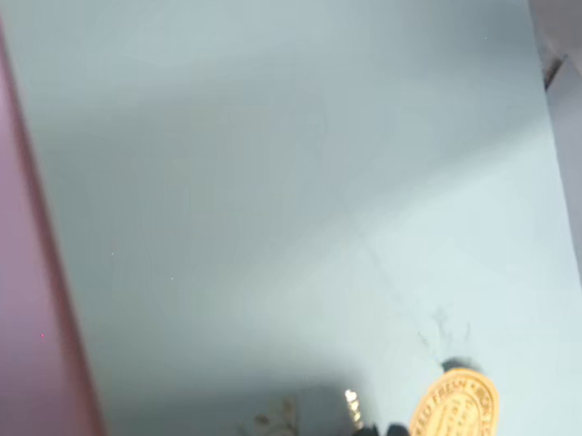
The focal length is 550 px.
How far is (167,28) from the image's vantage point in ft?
0.28

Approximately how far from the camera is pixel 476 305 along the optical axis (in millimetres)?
119

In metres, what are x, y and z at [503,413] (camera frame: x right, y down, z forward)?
(0.048, 0.041, 0.124)

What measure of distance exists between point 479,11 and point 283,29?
5.2 cm

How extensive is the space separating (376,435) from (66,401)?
4.7 cm

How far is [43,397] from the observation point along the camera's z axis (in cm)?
7.9

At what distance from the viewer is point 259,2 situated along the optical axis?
0.09m

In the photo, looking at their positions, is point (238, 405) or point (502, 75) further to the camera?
point (502, 75)

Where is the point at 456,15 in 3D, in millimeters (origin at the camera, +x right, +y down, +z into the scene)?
(36, -42, 114)

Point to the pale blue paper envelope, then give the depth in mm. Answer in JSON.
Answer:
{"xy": [251, 43], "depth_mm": 91}

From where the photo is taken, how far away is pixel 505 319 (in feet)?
0.41

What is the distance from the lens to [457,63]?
11.4cm

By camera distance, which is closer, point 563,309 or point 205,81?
point 205,81

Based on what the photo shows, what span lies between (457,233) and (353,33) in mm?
46

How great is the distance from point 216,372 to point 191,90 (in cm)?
4.0

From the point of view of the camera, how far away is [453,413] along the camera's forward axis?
4.56 inches

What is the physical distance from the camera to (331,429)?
0.333ft

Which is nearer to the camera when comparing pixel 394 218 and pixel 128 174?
pixel 128 174
